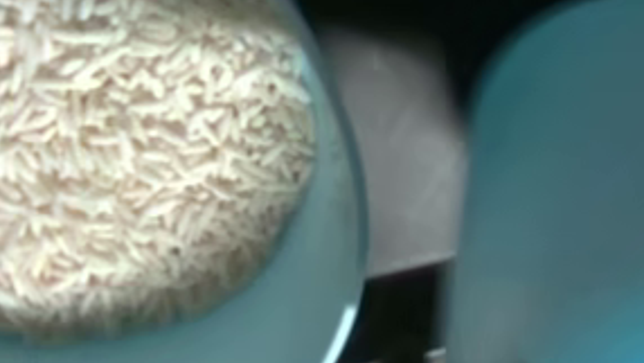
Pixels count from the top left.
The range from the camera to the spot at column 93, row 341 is 0.16 metres.
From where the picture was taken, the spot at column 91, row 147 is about 0.14 metres away.
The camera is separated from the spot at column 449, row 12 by 0.13 metres.
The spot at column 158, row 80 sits 0.14 metres from the camera.
